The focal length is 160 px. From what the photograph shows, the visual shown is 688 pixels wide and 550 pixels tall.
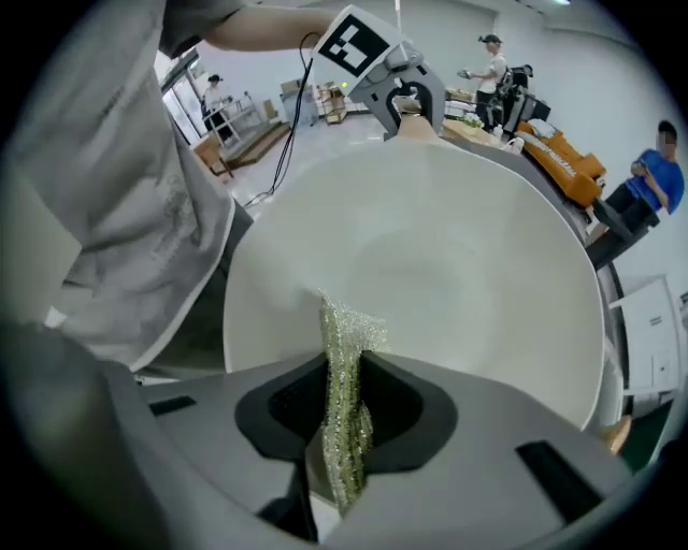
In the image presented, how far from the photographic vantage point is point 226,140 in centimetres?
262.8

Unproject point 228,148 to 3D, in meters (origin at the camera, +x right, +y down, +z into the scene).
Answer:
(-2.433, -2.543, 2.381)

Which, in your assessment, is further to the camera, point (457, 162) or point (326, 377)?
point (457, 162)

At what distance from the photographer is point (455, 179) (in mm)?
161

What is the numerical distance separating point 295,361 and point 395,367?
0.178 feet

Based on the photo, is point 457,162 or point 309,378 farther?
point 457,162

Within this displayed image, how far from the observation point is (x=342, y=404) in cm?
8.2

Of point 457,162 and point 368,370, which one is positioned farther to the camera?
point 457,162

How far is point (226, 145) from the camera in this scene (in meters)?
2.51

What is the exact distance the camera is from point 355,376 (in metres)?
0.09

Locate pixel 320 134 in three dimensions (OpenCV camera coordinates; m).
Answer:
(-0.456, -2.329, 2.228)

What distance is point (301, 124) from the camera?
8.677 ft

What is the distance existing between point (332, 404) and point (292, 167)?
2.47 metres

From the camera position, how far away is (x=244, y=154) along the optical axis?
2197 millimetres

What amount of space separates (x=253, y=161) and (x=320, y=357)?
3230mm

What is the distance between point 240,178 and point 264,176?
582 mm

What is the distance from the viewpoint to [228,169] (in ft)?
7.04
